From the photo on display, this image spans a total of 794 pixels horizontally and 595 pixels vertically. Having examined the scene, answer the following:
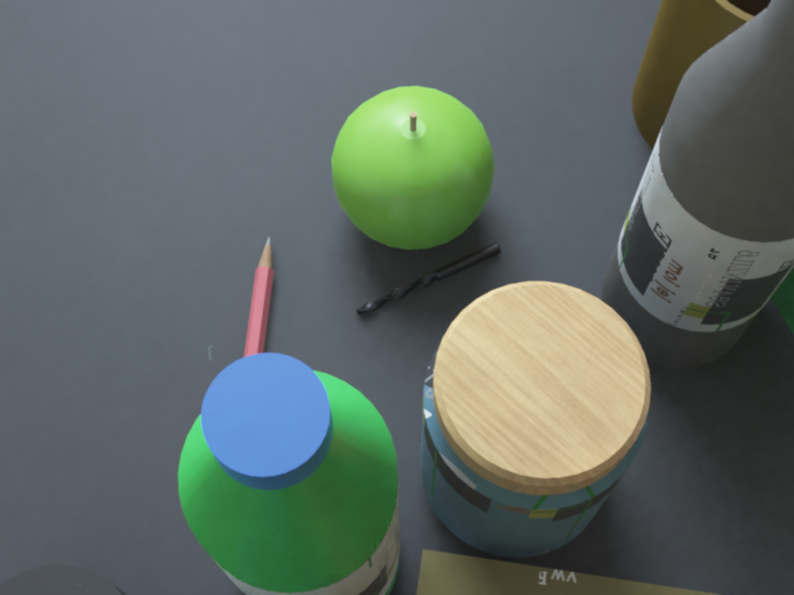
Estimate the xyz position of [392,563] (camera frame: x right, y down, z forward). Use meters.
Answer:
(-0.002, 0.089, 0.379)

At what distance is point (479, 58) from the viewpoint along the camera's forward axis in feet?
1.68

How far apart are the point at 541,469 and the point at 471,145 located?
15.1 cm

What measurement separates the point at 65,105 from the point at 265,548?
0.28m

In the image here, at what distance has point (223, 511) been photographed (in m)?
0.29

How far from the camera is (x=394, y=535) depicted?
1.146ft

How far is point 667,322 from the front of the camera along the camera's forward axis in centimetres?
41.8

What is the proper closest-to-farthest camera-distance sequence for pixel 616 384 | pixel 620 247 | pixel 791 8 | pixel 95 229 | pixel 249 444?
1. pixel 249 444
2. pixel 791 8
3. pixel 616 384
4. pixel 620 247
5. pixel 95 229

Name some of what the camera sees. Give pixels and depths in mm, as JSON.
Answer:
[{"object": "jar", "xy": [531, 416], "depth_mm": 336}]

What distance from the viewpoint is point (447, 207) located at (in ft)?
1.42

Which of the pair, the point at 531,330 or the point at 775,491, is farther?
the point at 775,491

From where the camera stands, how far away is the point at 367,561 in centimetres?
32.2

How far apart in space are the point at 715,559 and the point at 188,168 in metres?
0.27

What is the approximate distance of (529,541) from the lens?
391 mm

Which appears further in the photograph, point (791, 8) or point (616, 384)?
point (616, 384)

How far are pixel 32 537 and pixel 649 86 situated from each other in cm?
30.5

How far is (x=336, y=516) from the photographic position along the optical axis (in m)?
0.29

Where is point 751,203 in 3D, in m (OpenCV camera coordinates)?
(0.103, -0.027, 0.328)
